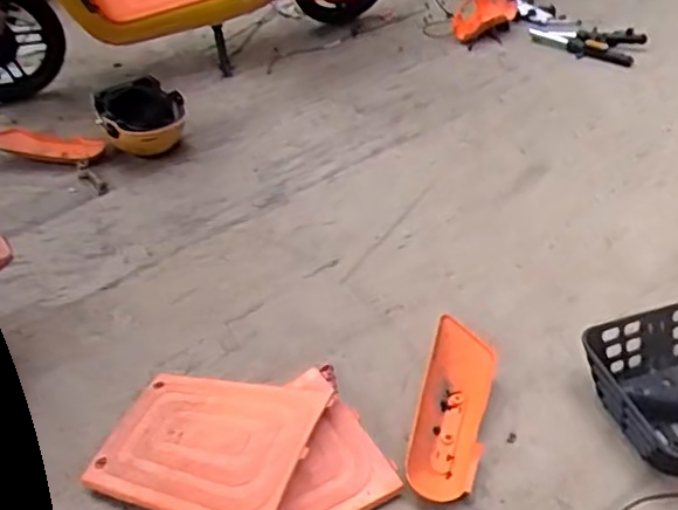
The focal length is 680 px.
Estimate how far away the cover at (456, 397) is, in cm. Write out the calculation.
Edge pixels: (472, 330), (430, 501)
Physical size ~ 28.8 cm
Size in the image = sqrt((472 - 430)**2 + (501 - 330)**2) = 176 px
Depth = focal length * physical size / size in the image = 680 * 28.8 / 176 = 111.3 cm
